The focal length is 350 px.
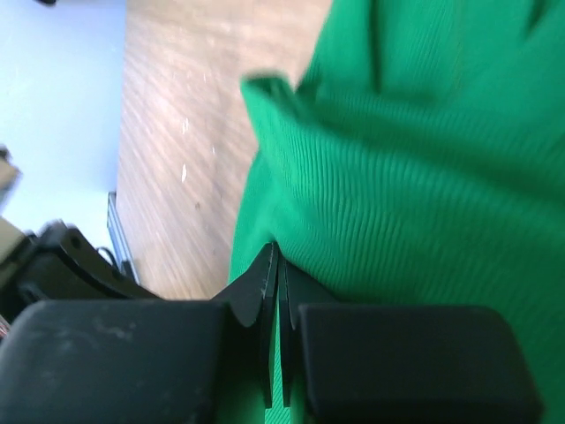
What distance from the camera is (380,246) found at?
0.095m

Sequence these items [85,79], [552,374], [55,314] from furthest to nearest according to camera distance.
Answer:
[85,79] → [552,374] → [55,314]

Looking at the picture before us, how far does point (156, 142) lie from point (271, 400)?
366 mm

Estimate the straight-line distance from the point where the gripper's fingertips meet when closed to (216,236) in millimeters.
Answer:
121

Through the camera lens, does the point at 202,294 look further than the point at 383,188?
Yes

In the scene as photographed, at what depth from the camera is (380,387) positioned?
30 millimetres

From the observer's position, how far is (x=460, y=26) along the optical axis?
0.100 meters

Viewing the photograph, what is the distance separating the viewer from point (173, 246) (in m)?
0.353

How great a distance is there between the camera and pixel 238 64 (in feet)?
0.729

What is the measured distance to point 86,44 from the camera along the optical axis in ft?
1.839

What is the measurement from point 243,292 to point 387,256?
0.040m

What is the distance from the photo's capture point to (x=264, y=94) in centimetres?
13.8

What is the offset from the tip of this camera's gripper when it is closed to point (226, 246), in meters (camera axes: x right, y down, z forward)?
(-0.038, 0.006, 0.097)

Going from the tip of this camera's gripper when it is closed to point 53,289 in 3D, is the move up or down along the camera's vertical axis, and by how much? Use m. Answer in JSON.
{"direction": "down", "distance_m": 0.021}

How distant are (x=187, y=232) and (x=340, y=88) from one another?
225 millimetres

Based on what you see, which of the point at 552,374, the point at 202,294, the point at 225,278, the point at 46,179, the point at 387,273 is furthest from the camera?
the point at 46,179

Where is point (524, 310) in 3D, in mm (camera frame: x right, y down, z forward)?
(53, 22, 76)

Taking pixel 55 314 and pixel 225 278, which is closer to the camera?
pixel 55 314

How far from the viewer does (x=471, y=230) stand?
0.268 feet

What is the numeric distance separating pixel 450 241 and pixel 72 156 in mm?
709

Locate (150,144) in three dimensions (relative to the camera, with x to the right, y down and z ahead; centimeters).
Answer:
(-16.2, -8.2, 41.8)

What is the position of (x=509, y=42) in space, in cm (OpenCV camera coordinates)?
(5.9, -4.4, 8.9)

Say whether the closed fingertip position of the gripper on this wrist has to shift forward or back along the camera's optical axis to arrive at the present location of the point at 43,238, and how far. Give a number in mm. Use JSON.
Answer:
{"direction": "forward", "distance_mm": 41}

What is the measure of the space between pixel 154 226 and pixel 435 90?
1.225 feet

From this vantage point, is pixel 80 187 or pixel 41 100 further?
pixel 80 187

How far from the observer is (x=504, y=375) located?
1.22 inches

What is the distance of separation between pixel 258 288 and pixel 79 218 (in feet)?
2.419
